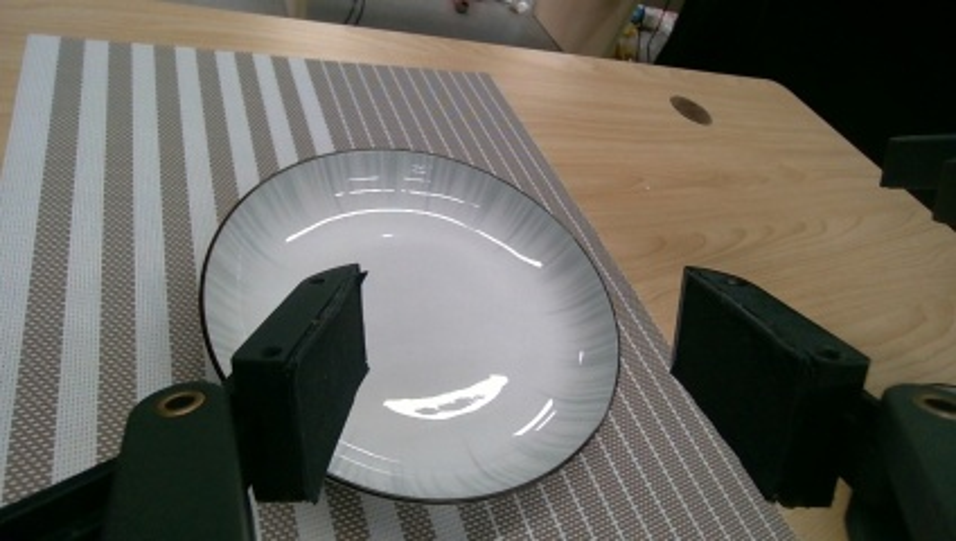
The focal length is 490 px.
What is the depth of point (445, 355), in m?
0.23
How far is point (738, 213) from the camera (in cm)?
40.2
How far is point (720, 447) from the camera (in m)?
0.25
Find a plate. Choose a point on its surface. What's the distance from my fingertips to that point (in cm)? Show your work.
Where the fingertips would meet: at (519, 303), depth ≈ 11.4 cm
Plate: at (483, 400), depth ≈ 21.6 cm
Forward = object depth - fingertip depth = 21.6 - 11.4 = 10.2 cm
Right of the fingertips ≈ -0.7 cm
Down from the fingertips ≈ 5.0 cm
Distance = √(forward² + right² + down²) = √(10.2² + (-0.7)² + 5.0²) = 11.4 cm
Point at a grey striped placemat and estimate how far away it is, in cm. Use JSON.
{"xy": [154, 129], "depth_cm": 25.7}
